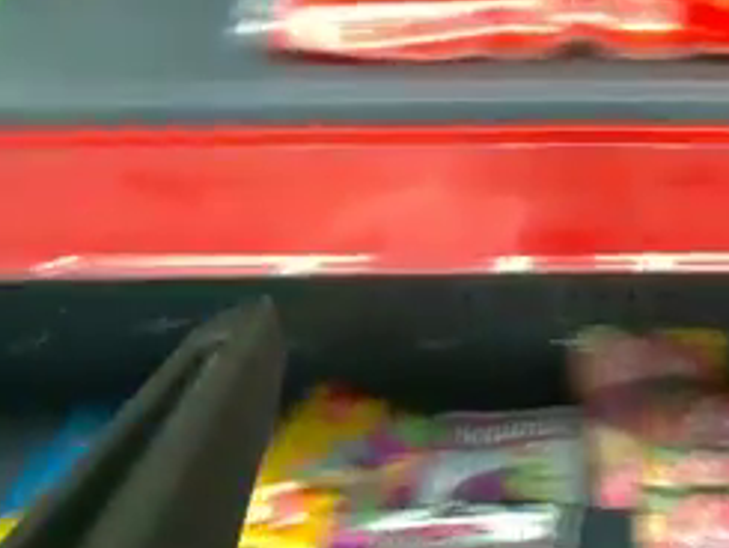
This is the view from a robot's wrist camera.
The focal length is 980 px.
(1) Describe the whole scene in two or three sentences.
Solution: This is a blurry close-up of what looks like a store shelf, with a glossy red strip running across the frame. Below it, colorful packets sit in a dark space, and part of another shiny red package shows at the top. A dark gripper finger reaches in from the lower left.
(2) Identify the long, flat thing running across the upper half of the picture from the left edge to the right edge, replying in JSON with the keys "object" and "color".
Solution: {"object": "shelf edge", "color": "red"}
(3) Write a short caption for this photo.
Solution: Gripper reaching toward packets on a shelf
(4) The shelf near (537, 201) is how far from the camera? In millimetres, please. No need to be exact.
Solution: Around 266 mm.
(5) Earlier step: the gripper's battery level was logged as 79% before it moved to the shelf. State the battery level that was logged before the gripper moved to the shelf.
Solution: 79%
